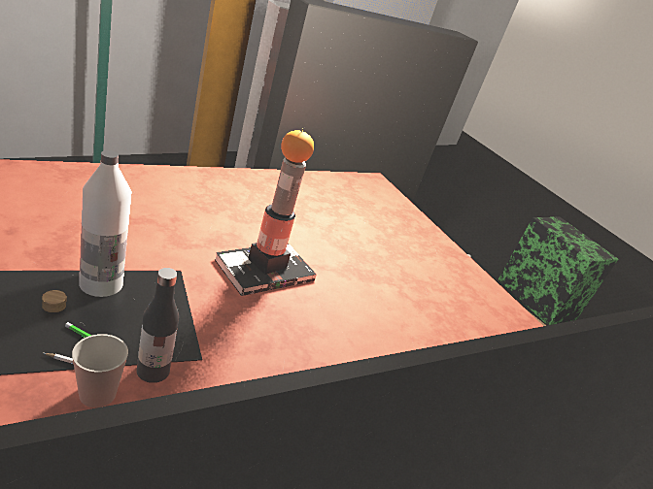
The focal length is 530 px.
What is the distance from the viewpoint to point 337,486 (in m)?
0.636

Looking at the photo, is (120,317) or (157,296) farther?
(120,317)

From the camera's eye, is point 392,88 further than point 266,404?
Yes

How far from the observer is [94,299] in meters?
1.096

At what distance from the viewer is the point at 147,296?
1147 mm

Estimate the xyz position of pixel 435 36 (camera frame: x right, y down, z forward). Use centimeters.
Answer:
(43.9, -83.8, 212.8)

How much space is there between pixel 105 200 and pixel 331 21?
123.1 centimetres

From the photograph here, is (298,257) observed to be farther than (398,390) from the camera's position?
Yes

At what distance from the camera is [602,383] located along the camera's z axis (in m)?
0.860

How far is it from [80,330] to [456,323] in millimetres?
898

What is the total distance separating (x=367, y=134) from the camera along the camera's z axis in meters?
2.265

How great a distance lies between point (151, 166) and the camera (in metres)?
1.642

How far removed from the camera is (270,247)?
127.0 centimetres

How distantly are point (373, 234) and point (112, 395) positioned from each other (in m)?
0.976

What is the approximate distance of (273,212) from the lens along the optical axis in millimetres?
1240

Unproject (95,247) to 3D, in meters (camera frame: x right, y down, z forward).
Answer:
(-0.457, 0.007, 1.041)

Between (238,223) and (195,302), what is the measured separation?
1.241 feet
